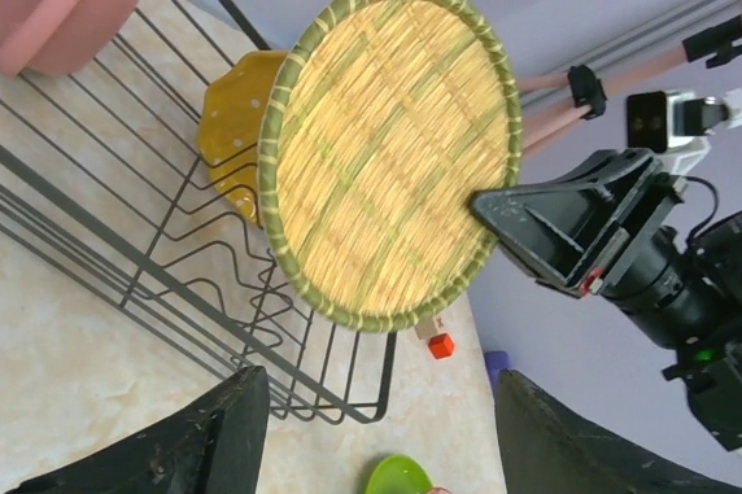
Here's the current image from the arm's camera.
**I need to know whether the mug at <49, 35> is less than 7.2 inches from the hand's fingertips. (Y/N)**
N

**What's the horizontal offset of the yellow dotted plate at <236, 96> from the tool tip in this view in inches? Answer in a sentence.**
The lateral shift required before the jaws line up with the yellow dotted plate at <236, 96> is 4.5 inches left.

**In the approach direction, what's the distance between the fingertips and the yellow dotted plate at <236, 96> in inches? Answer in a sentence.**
Looking down the gripper's axis, the fingertips are behind the yellow dotted plate at <236, 96> by 13.6 inches.

